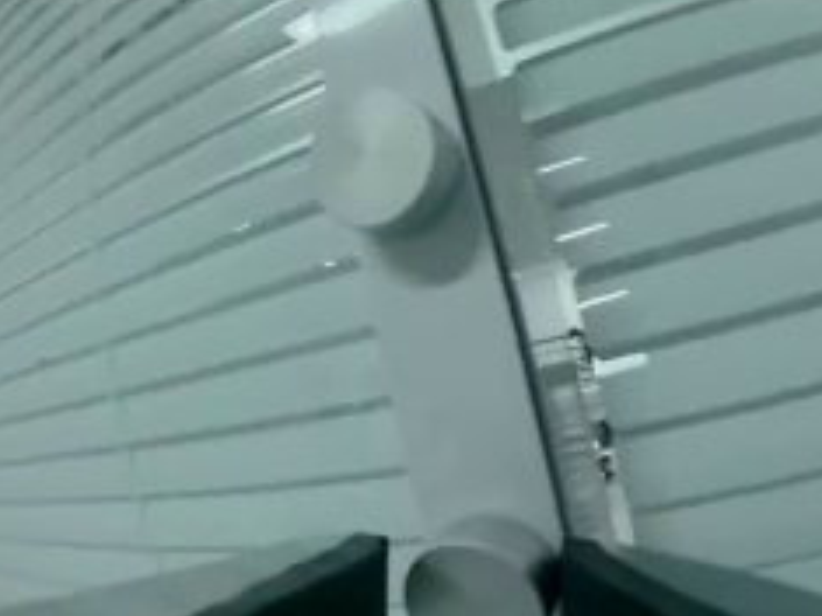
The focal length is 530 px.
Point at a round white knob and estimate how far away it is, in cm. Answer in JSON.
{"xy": [383, 162], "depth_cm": 11.5}
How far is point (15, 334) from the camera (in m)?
0.231
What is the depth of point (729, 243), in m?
0.130
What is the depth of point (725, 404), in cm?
12.7
